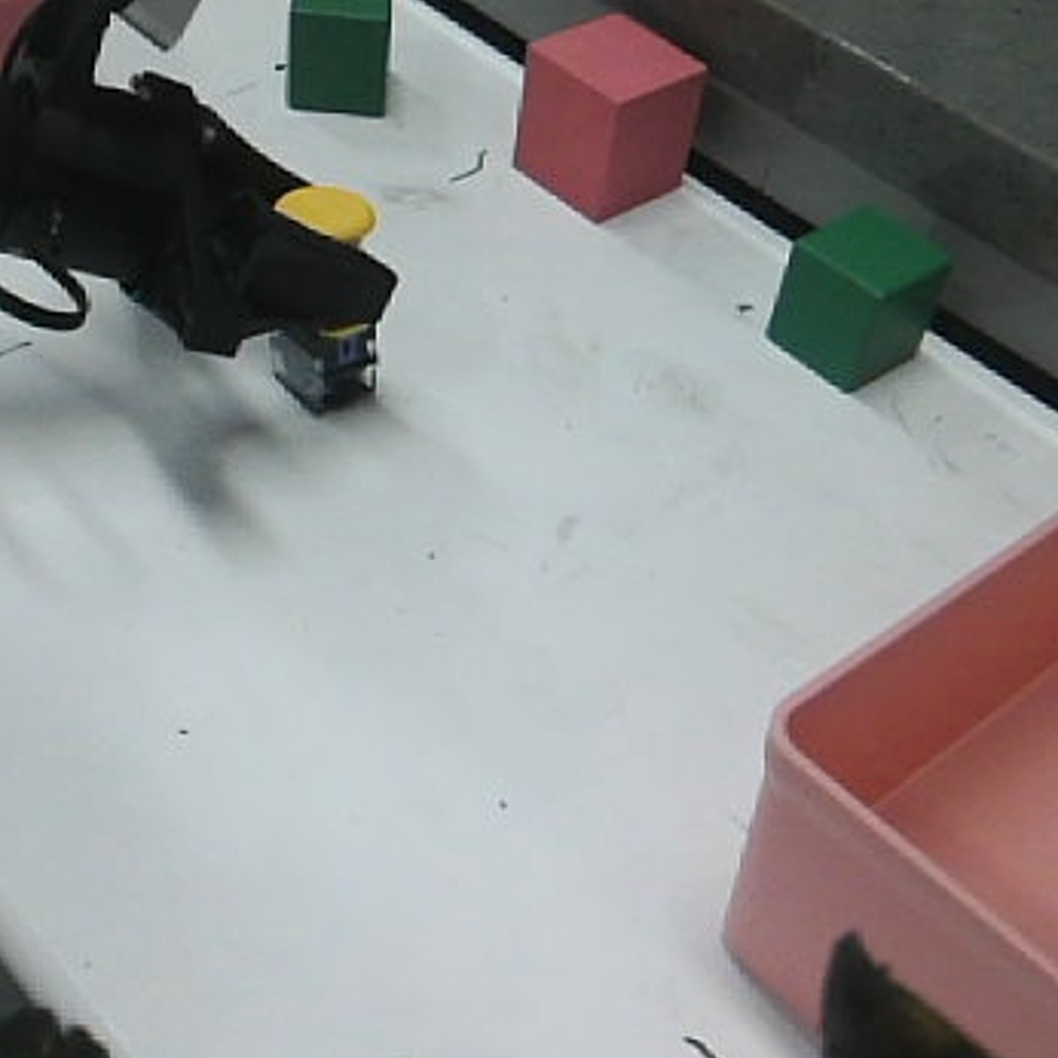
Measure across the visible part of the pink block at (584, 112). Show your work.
Actual size ~ 8.0 cm
Opposite edges: (524, 99), (691, 136)
Size in the image = sqrt((691 - 524)**2 + (136 - 99)**2) = 171 px
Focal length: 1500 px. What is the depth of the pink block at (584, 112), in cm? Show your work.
Depth = focal length * actual size / size in the image = 1500 * 8.0 / 171 = 70.2 cm
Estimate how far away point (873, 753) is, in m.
0.465
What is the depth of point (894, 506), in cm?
60.3
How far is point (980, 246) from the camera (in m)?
0.641
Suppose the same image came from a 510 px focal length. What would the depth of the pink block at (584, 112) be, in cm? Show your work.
Depth = focal length * actual size / size in the image = 510 * 8.0 / 171 = 23.9 cm
